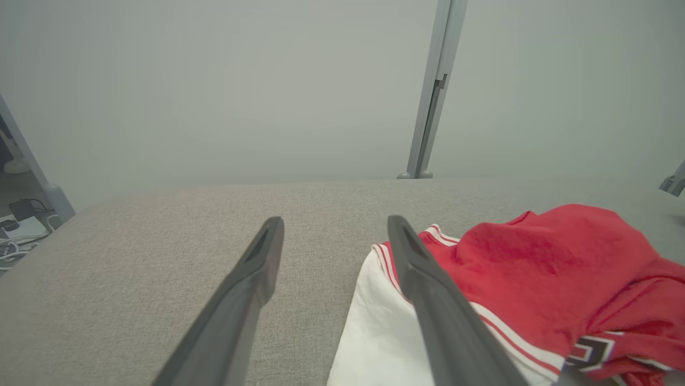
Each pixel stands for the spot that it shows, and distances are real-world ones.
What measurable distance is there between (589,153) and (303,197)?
95.8 cm

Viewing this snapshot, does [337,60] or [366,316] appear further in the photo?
[337,60]

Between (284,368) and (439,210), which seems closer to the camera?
(284,368)

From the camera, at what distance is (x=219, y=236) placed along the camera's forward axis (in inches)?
12.00

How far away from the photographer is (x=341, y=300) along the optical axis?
0.761 ft

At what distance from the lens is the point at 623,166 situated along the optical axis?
84.9 centimetres

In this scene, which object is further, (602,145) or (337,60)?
(602,145)

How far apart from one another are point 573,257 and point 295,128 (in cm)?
60.4

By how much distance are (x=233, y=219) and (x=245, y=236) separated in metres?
0.047

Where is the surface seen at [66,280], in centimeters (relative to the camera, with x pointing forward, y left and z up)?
(25.0, 27.6, -7.6)

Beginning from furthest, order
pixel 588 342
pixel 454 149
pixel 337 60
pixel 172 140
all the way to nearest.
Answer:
1. pixel 454 149
2. pixel 172 140
3. pixel 337 60
4. pixel 588 342

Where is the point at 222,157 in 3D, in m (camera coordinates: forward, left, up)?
(0.685, 0.312, 0.125)

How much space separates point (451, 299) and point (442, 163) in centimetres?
78.1

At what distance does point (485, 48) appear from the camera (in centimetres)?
61.6

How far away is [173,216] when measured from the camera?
0.345 m

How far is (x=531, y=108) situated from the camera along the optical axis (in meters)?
0.708

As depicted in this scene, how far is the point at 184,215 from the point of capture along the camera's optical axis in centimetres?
34.7

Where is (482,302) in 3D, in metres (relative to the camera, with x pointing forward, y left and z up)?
(0.185, -0.100, -0.070)

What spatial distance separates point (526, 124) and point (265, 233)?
881 mm

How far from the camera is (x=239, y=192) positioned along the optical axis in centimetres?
40.7

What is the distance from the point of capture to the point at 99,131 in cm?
61.2

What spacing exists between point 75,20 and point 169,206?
0.489m

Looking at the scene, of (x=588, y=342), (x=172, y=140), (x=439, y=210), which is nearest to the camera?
(x=588, y=342)
